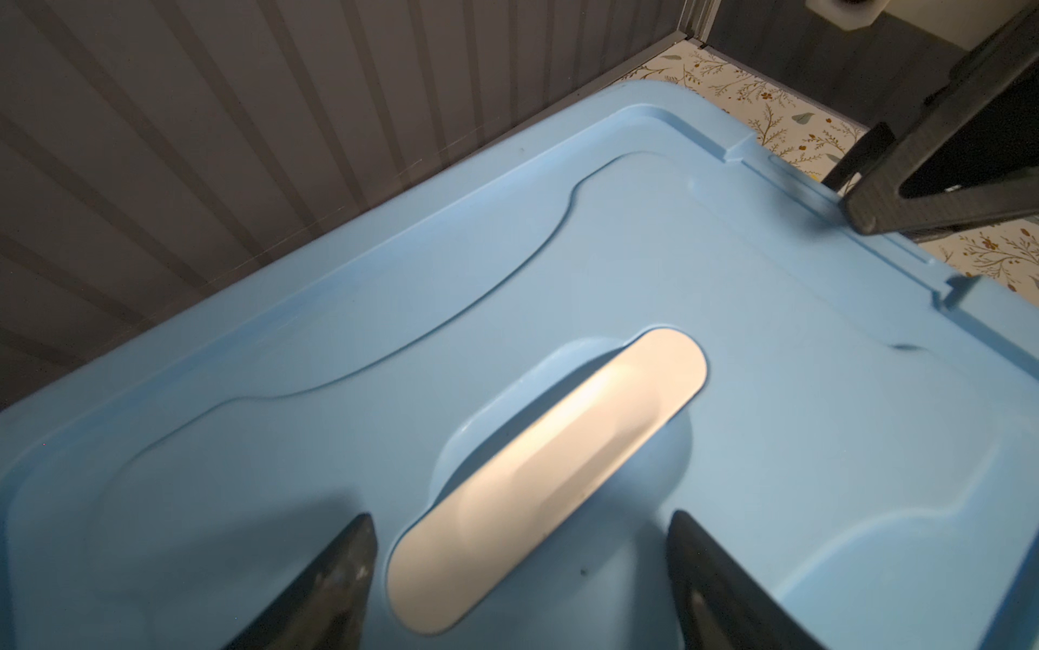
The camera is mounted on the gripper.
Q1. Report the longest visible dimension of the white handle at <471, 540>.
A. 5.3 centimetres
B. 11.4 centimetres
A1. B

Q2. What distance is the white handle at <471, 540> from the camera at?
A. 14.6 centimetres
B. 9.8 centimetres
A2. B

